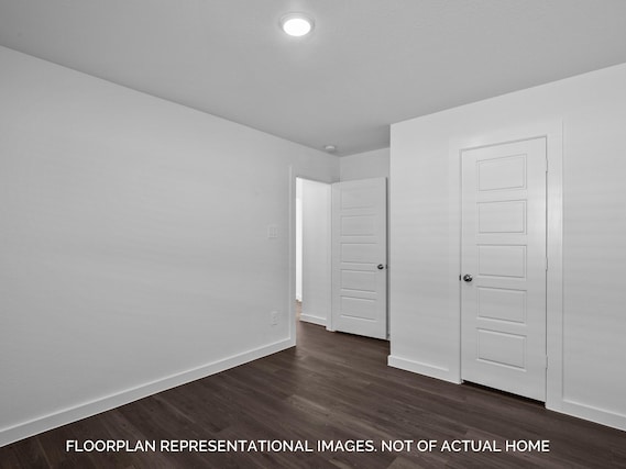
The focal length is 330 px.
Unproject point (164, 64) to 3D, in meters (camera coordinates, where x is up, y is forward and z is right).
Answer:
(1.18, 2.28, -1.03)

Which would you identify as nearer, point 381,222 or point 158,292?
point 158,292

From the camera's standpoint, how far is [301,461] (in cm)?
195

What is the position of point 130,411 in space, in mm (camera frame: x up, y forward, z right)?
(-1343, 2492, -1386)

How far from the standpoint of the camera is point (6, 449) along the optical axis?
202 cm

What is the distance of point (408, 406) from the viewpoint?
260 centimetres

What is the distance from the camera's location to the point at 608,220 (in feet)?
7.74

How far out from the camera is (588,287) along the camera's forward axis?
7.96 ft

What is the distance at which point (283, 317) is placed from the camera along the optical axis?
13.0 feet

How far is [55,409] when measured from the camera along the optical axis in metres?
2.26

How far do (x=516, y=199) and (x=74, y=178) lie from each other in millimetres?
3419

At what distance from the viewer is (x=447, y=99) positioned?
2895mm

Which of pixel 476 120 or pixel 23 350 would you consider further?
pixel 476 120

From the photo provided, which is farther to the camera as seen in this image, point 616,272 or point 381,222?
point 381,222

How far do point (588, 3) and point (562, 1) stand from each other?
0.46 ft

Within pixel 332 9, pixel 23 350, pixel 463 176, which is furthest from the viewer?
pixel 463 176

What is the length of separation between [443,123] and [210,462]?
10.6 feet

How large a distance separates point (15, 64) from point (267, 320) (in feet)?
9.88

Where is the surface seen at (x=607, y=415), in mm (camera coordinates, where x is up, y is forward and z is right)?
(-1260, 2332, 2045)

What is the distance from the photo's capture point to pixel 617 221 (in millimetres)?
2330

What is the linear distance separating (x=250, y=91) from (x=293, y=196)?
5.06 feet

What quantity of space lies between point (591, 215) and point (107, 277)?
3.62m

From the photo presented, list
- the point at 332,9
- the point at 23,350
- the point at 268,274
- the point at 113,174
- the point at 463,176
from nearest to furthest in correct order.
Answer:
the point at 332,9 → the point at 23,350 → the point at 113,174 → the point at 463,176 → the point at 268,274
